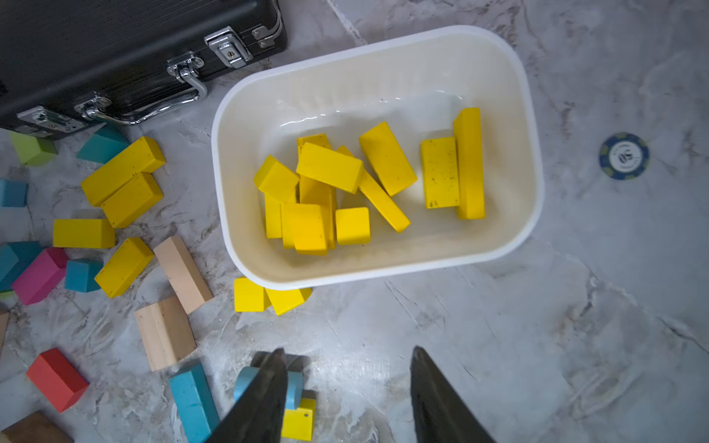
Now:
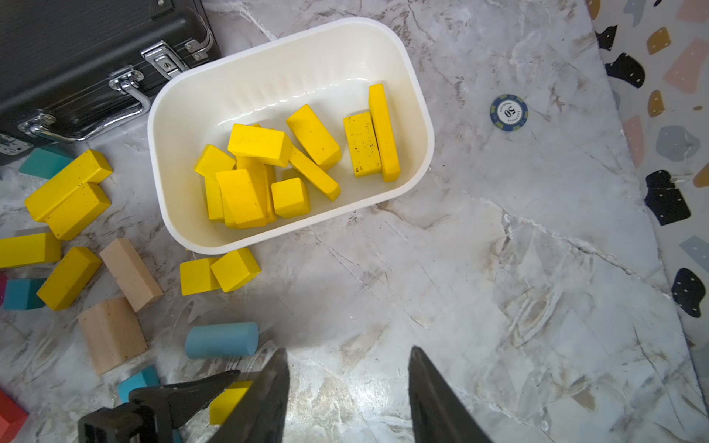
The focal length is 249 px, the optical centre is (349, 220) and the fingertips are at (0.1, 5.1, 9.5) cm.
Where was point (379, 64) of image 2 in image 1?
[482, 83]
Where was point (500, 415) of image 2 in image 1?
out of view
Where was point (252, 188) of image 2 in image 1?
[320, 223]
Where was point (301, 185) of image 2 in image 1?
[369, 216]
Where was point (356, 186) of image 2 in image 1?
[426, 221]
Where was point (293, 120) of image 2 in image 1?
[367, 138]
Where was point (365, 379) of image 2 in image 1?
[406, 417]
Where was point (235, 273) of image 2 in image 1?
[289, 301]
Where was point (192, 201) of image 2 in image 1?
[250, 217]
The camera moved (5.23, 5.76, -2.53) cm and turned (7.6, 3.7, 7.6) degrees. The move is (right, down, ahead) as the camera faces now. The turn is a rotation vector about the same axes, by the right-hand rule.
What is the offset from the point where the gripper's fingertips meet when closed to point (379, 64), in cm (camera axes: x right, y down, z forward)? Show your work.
Match in image 1: (482, 83)
Lens distortion: small
Corrected for the turn = (482, 83) rotated by (-7.6, -3.7, -7.6) degrees = (439, 113)
Parallax in x = 439 − 379 = 60 px
Pixels from centre = 439 − 349 = 90 px
Depth = (focal length × move right − pixels from centre × move ahead) ÷ parallax = (249 × 5.23 − 90 × (-2.53)) ÷ 60 = (1302.27 − (-227.7)) ÷ 60 = 1529.97 ÷ 60 = 25.5 cm
Right of the camera ≈ 3.1 cm
Down from the camera ≈ -15.0 cm
From the fingertips = (right, down, depth) − fingertips = (3.1, -15.0, 25.5) − (0.1, 5.1, 9.5) = (3.0, -20.1, 16.0) cm
If I closed now, would that point be between the fingertips? no
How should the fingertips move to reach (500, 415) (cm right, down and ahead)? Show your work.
Match in image 1: out of view, so can't triangulate
Estimated depth ≈ 24.2 cm
Right of the camera ≈ 14.8 cm
Down from the camera ≈ 17.8 cm
From the fingertips = (right, down, depth) − fingertips = (14.8, 17.8, 24.2) − (0.1, 5.1, 9.5) = (14.7, 12.7, 14.7) cm
If I closed now, would that point be between the fingertips? no
